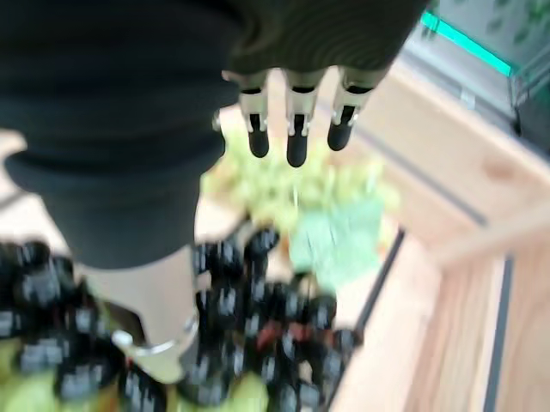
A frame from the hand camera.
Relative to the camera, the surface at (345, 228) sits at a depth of twenty-three centimetres.
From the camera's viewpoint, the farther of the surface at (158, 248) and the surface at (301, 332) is the surface at (301, 332).
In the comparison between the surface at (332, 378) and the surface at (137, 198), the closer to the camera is the surface at (137, 198).
